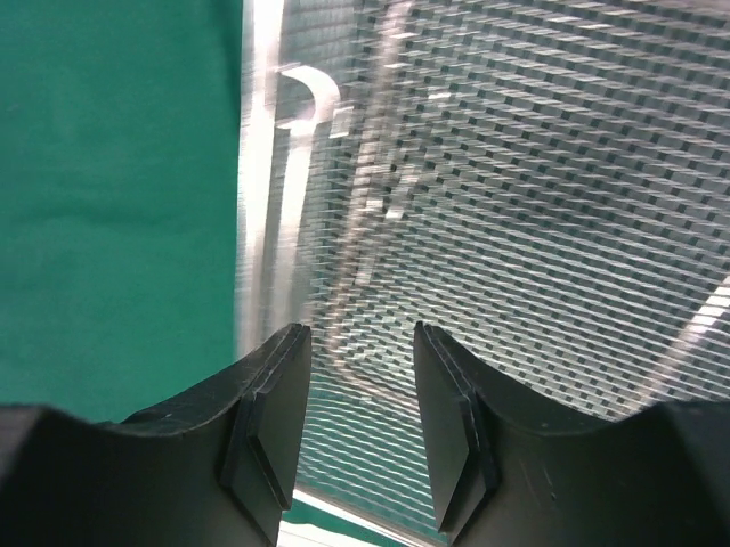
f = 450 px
Given the spot at (538, 375) and the spot at (646, 62), return the one closer to the camera. the spot at (646, 62)
How far back from the lens is the spot at (536, 254)? Somewhere near 7.4 inches.
Estimate the real-world distance between the spot at (505, 516) and the spot at (538, 375). Somewhere around 6.6 inches.
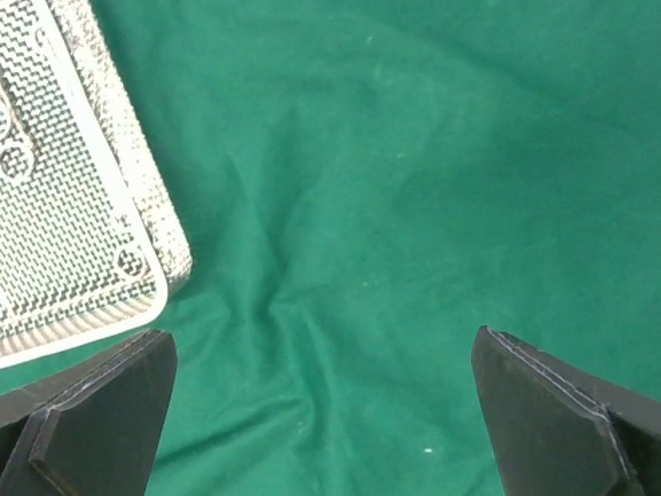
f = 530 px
Given the spot at (598, 265) and the spot at (369, 465), return the one closer to the camera. the spot at (598, 265)
How far back from the lens is the spot at (379, 337)? Somewhere near 14.8 inches.
Estimate the real-world distance between the spot at (510, 383) and the spot at (598, 265). Somewhere around 10.2 inches.
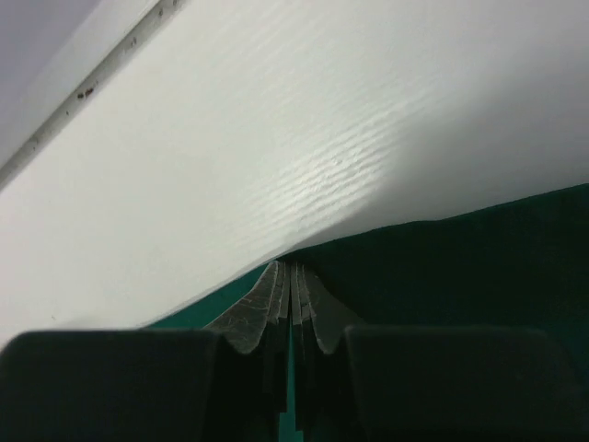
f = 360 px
Given the spot at (554, 261) and the spot at (86, 130), return the one closer to the camera. the spot at (554, 261)
How far back from the lens is the spot at (354, 223)? Somewhere near 5.2 inches.
Estimate the real-world distance between the spot at (554, 261) and the spot at (238, 87). Somewhere around 4.8 inches.
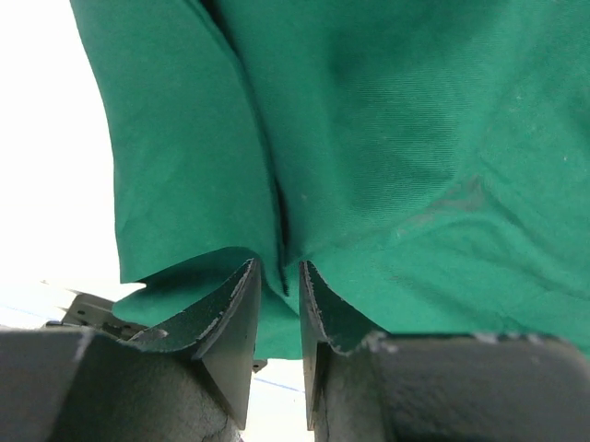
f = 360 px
Given the spot at (395, 408) and the spot at (110, 85), return the one closer to the camera. the spot at (395, 408)
How far back from the lens is the spot at (154, 314)? Somewhere near 9.7 inches.
Estimate the real-world distance between the spot at (154, 314) and the spot at (466, 253). Somewhere around 9.7 inches.
